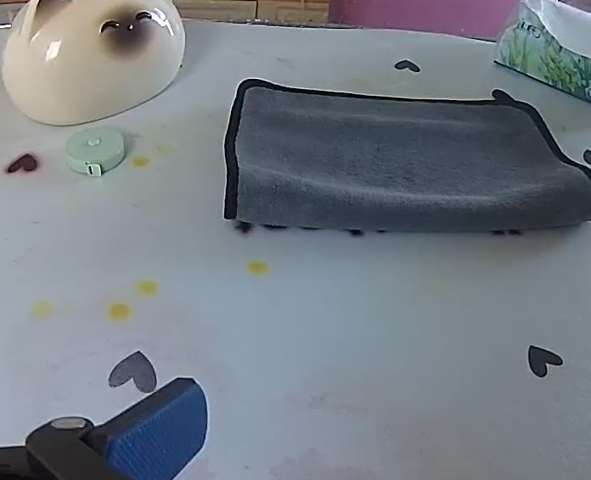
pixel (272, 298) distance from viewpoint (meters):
0.40
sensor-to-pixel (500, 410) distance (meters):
0.34
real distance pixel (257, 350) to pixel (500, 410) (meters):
0.15
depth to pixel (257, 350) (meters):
0.37
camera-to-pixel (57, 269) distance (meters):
0.40
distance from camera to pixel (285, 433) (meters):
0.33
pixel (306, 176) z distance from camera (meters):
0.46
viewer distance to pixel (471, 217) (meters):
0.45
